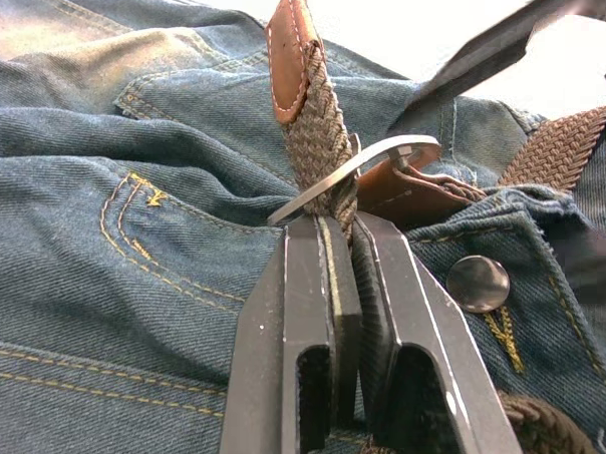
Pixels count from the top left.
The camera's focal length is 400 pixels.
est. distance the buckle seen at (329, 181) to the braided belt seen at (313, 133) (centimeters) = 1.4
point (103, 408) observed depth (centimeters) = 11.5
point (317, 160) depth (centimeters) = 9.0
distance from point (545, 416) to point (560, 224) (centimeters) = 5.4
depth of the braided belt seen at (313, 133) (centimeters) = 9.0
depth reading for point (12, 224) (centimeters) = 13.3
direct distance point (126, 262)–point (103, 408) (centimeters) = 4.6
